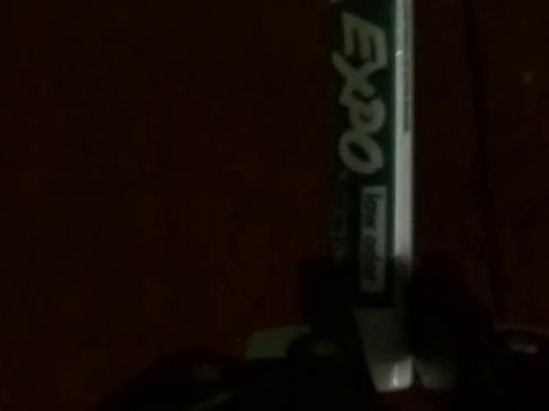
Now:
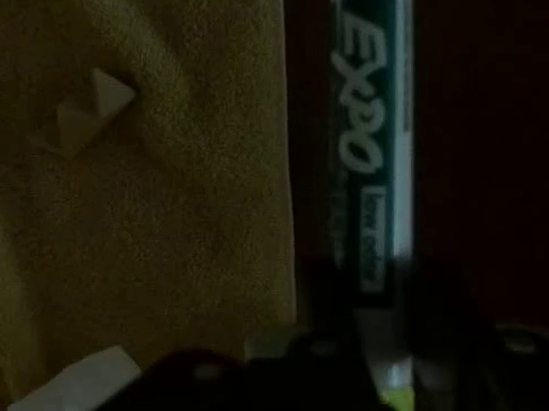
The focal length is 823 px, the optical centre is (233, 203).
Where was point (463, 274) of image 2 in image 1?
on the gripper
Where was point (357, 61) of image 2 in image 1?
moved
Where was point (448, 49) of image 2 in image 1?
out of view
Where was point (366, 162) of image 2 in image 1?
moved
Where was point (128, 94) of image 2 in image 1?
out of view
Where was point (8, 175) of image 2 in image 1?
out of view
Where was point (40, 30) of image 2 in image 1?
out of view
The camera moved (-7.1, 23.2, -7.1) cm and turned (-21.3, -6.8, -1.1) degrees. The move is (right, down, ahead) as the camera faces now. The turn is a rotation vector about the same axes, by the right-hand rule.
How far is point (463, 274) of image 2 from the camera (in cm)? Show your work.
Same point in image 1: it moves with the camera, so can't triangulate
Depth by eye ≈ 40.8 cm
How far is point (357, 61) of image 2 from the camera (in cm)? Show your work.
Same point in image 1: it moved, so can't triangulate
Depth by eye ≈ 16.9 cm
